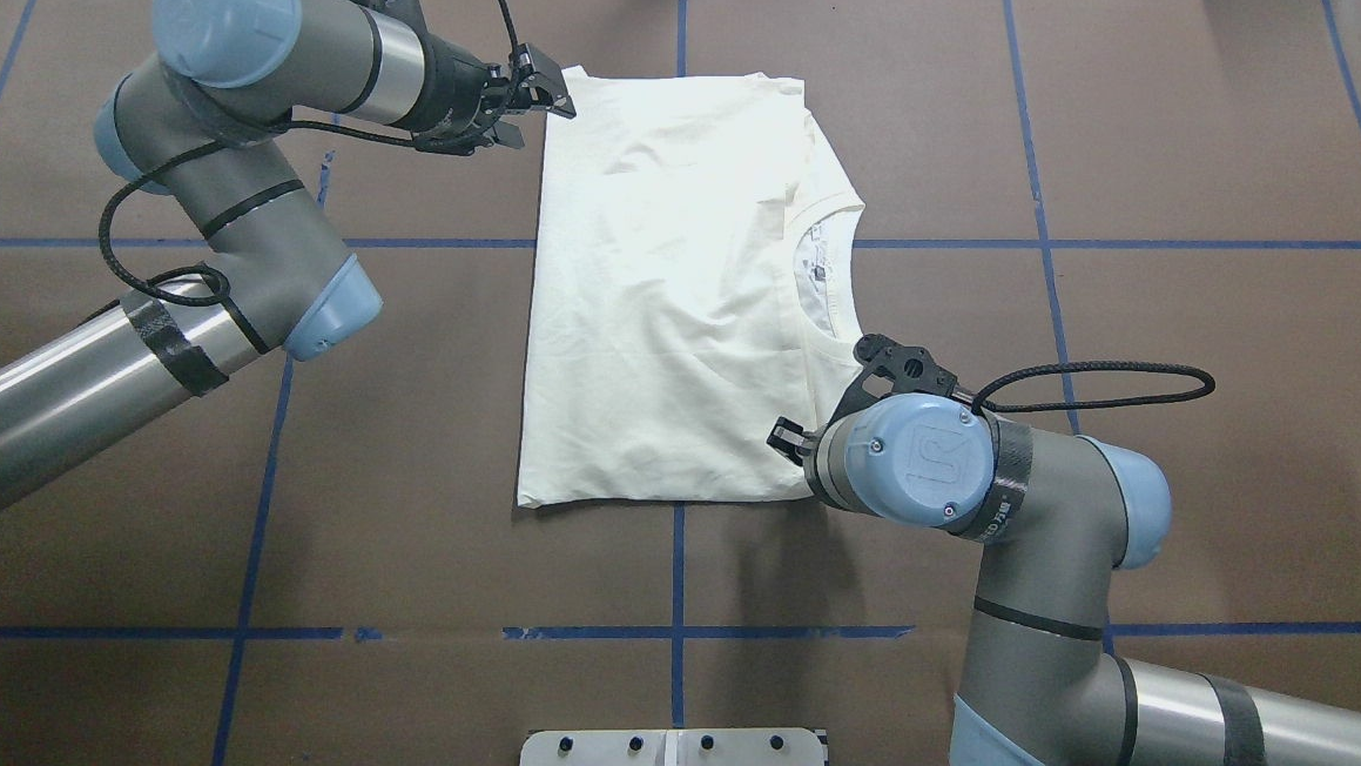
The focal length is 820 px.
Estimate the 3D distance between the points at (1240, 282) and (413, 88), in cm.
85.4
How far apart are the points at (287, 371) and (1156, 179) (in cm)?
96.7
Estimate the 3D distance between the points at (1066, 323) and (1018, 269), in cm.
7.7
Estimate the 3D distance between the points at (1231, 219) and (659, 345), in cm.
65.4
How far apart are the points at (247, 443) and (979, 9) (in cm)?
97.1
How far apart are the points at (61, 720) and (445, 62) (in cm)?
66.4
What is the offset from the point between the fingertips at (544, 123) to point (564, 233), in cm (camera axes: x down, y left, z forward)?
8.6, 0.1, 11.9
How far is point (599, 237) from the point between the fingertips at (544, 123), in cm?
15.0
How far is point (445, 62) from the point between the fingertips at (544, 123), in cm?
16.1
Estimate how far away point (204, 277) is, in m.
0.542
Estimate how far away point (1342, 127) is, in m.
0.962
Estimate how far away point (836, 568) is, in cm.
78.2
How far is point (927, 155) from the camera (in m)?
0.939
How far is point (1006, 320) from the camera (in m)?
0.871
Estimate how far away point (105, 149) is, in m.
0.549
